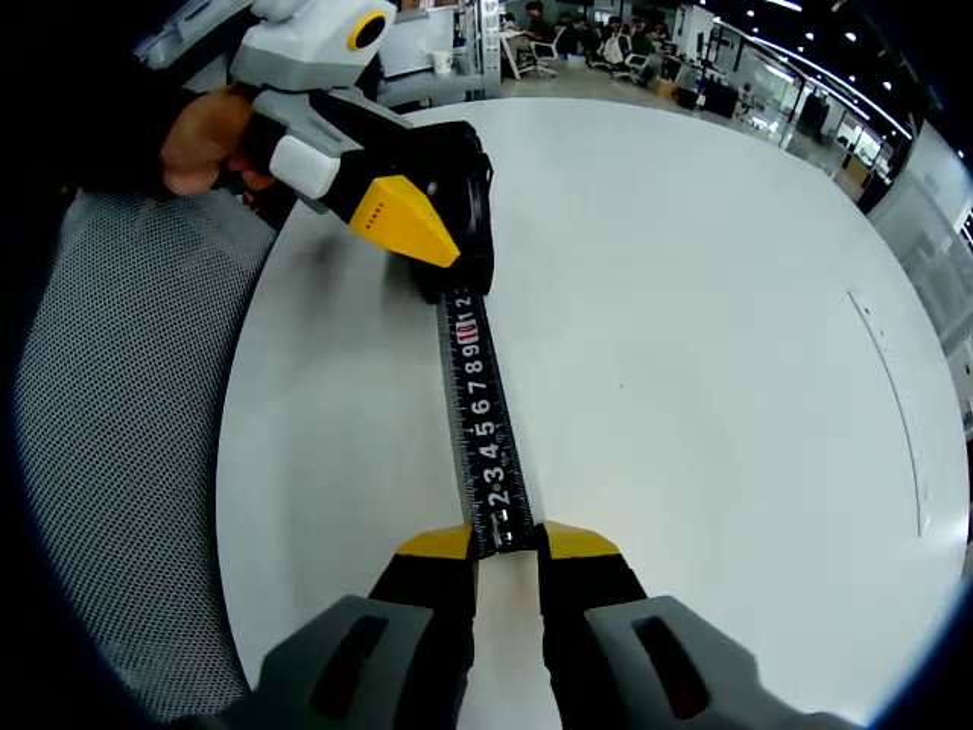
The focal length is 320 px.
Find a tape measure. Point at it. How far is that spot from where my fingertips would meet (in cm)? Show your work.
Where the fingertips would meet: at (507, 521), depth ≈ 12.5 cm
Tape measure: at (484, 447), depth ≈ 12.0 cm
Forward = object depth − fingertip depth = 12.0 − 12.5 = -0.5 cm
Right of the fingertips ≈ -0.9 cm
Down from the fingertips ≈ -3.4 cm
Total distance = √(forward² + right² + down²) = √((-0.5)² + (-0.9)² + (-3.4)²) = 3.6 cm
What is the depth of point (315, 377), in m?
0.161
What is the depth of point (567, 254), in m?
0.192
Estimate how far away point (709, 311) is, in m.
0.170
